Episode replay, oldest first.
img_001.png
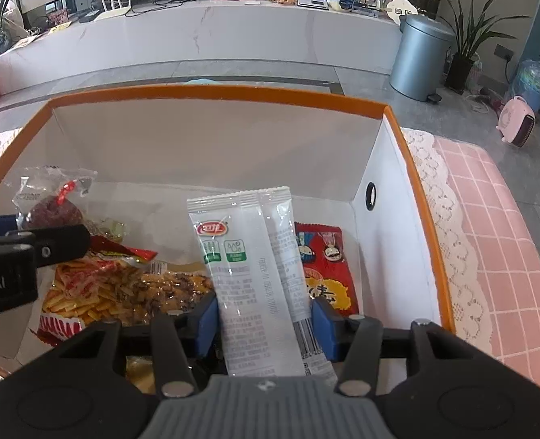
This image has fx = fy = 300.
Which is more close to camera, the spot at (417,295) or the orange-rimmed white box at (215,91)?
The spot at (417,295).
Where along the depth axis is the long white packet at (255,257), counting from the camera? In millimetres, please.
Approximately 142 mm.
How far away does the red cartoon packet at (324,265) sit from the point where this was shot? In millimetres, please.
Approximately 215 mm.
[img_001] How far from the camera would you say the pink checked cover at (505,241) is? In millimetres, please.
Approximately 275 mm.
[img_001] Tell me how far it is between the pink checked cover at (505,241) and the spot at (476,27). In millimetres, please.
Approximately 1579 mm.
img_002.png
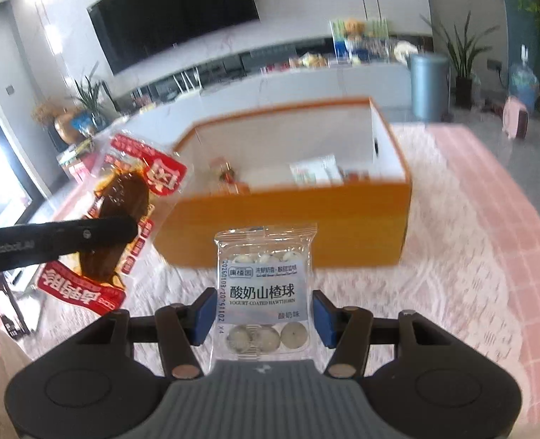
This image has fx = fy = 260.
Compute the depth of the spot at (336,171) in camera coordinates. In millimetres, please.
Approximately 329 mm.
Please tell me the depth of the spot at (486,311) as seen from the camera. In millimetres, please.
Approximately 194 mm.
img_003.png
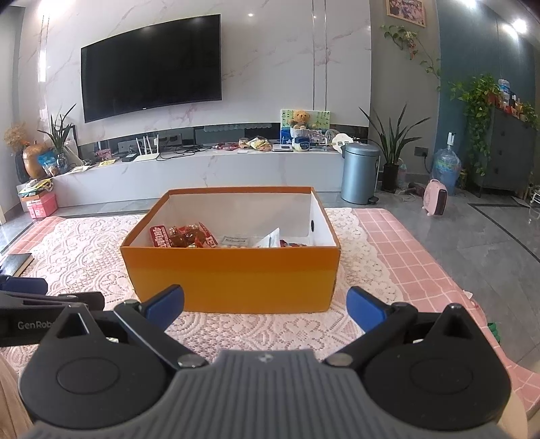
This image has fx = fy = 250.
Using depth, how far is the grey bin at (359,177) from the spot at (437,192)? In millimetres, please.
Approximately 570 mm.
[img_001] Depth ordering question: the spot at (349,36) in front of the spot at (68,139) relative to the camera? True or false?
False.
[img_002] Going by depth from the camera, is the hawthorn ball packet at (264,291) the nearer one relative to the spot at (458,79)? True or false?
True.
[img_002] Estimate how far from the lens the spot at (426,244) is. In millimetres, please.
Approximately 275 mm.
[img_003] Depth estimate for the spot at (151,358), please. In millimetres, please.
Approximately 54 mm.
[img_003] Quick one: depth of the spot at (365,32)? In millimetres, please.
Approximately 1456 mm.
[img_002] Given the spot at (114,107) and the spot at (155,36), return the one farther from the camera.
The spot at (114,107).
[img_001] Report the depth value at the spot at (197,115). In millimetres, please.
Approximately 218 mm.
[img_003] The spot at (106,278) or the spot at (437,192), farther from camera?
The spot at (437,192).
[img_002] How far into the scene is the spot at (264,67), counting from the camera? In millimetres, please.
Approximately 1697 mm.
